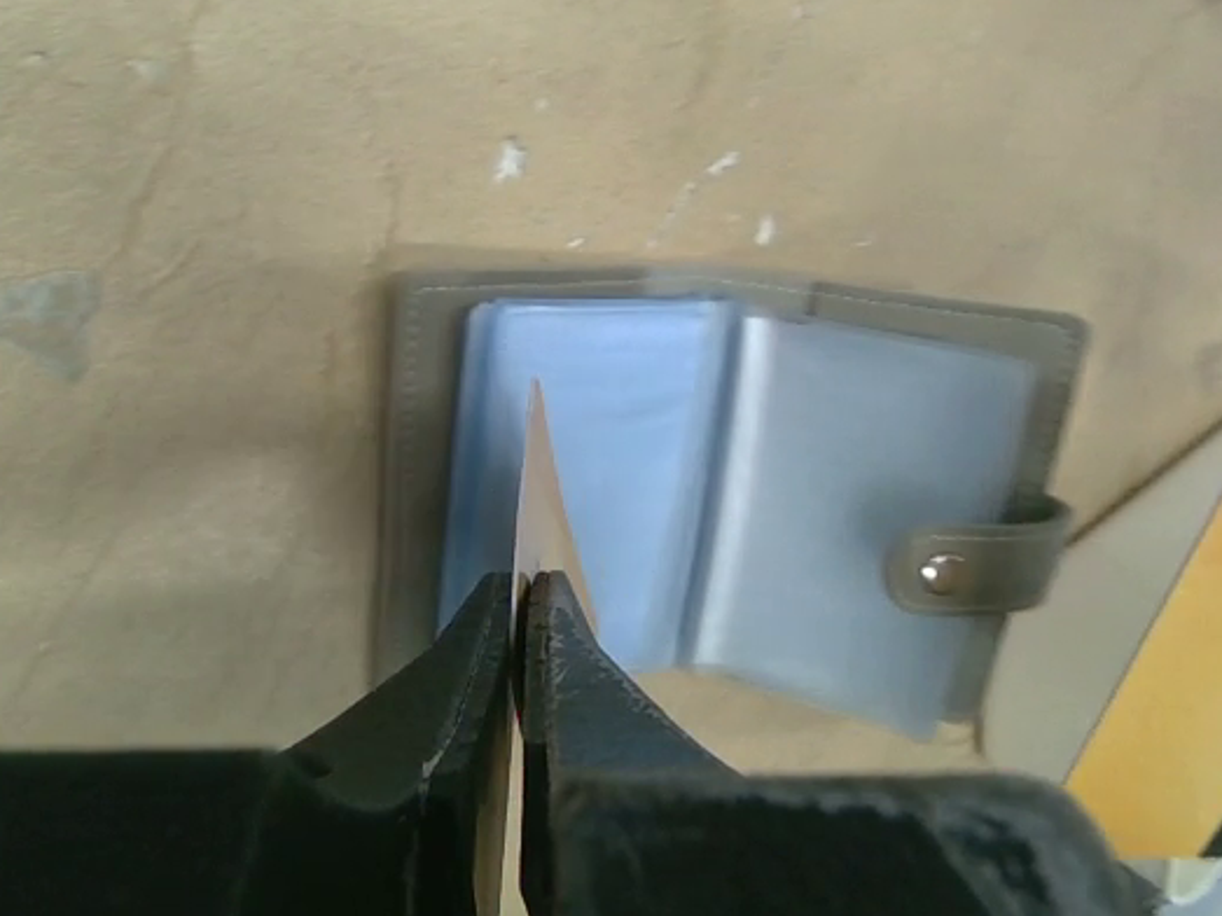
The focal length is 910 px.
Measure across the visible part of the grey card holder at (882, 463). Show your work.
Physical span ≈ 9.6 cm
Edges: (703, 666), (744, 275)
Span in pixels = √((744 − 703)² + (666 − 275)²) = 393 px
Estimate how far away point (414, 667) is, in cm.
10.0
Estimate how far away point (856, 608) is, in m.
0.21
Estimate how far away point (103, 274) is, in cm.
14.3
